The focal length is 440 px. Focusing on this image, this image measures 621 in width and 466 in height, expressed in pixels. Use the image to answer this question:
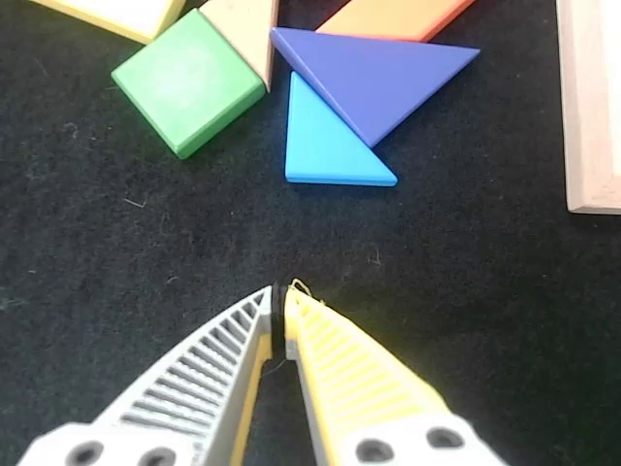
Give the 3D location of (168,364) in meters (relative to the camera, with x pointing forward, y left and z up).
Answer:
(0.093, 0.028, -0.029)

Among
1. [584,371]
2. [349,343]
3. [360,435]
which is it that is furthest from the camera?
[584,371]

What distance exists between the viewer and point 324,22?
151mm

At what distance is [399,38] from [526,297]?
93 mm

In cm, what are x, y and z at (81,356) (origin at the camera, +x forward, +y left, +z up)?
(14.3, 7.1, -4.2)

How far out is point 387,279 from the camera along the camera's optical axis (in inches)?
5.55

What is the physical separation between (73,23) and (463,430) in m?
0.17

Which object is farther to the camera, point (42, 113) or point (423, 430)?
point (42, 113)

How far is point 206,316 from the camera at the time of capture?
0.14 meters

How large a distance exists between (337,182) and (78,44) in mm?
104

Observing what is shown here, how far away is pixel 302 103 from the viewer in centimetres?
14.3

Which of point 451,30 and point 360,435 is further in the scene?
point 451,30

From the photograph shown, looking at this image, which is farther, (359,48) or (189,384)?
(359,48)

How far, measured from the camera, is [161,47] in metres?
0.15

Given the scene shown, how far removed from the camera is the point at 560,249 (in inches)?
5.44

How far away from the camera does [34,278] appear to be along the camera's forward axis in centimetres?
14.6

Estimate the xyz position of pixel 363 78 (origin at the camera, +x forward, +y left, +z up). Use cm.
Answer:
(14.2, -2.0, 4.8)

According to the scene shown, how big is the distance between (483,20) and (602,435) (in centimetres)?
13.7

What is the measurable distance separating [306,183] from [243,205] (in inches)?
0.87

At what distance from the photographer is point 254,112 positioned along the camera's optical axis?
14.8cm

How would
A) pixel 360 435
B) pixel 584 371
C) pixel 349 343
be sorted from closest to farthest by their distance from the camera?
1. pixel 360 435
2. pixel 349 343
3. pixel 584 371

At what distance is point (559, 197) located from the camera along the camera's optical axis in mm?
141

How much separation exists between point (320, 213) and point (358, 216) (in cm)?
1.2
